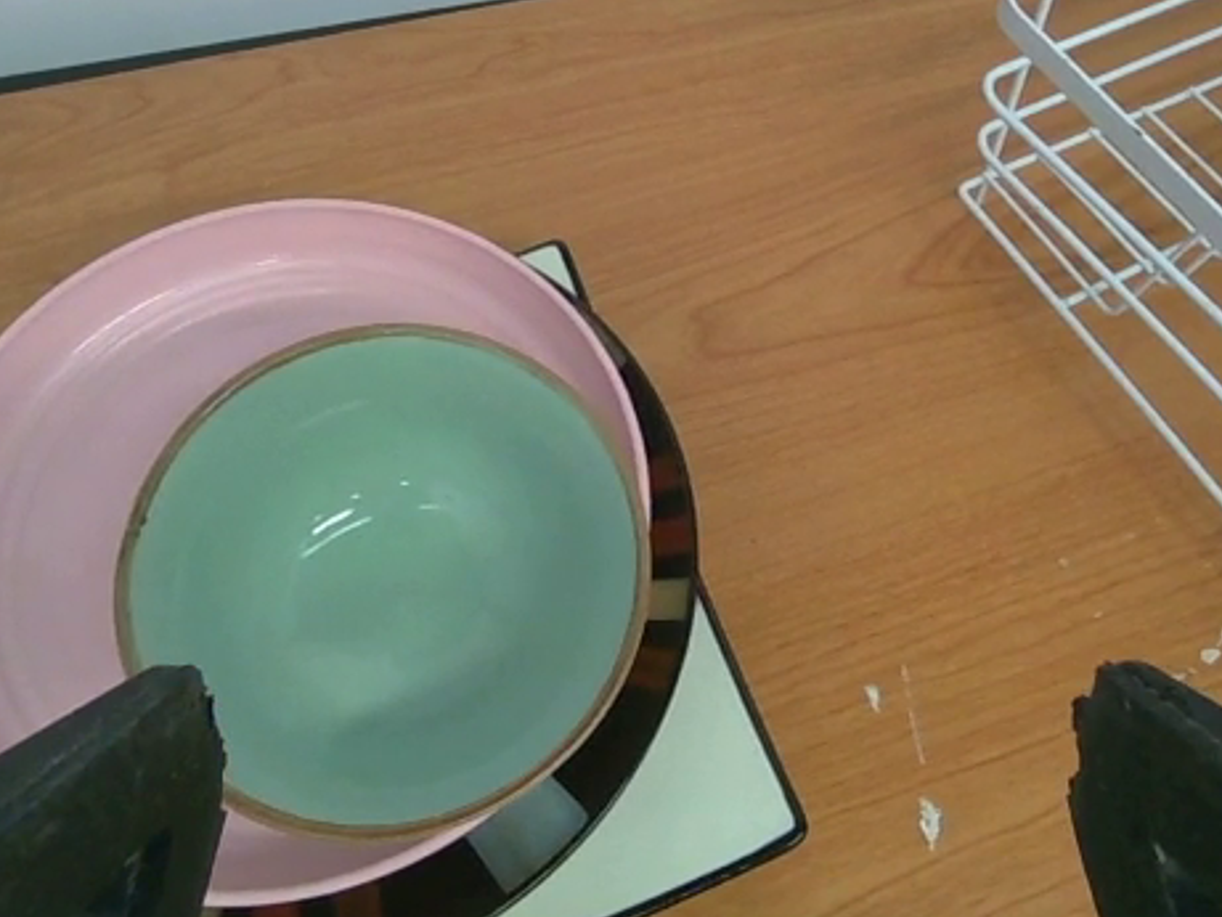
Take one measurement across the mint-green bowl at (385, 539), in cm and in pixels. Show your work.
Physical size ≈ 12.0 cm
Edges: (240, 377), (537, 780)
Apparent size = √((537 - 240)² + (780 - 377)²) = 501 px
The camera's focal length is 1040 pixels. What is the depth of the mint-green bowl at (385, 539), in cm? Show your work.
Distance from the camera = focal length × physical size / apparent size = 1040 × 12.0 / 501 = 24.9 cm
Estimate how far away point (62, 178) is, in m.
0.412
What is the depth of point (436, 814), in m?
0.216
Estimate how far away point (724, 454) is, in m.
0.367
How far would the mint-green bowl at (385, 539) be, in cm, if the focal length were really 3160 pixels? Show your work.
Distance from the camera = focal length × physical size / apparent size = 3160 × 12.0 / 501 = 75.7 cm
